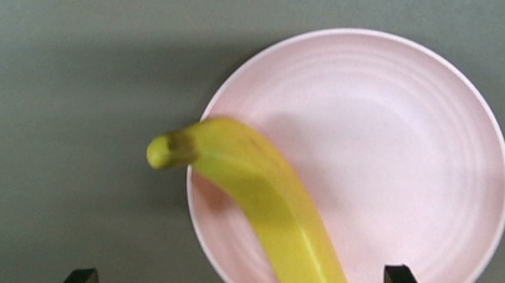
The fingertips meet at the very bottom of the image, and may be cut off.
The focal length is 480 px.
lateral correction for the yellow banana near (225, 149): 15 mm left
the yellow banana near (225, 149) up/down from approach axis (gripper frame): 20 mm up
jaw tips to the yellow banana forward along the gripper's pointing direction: 109 mm
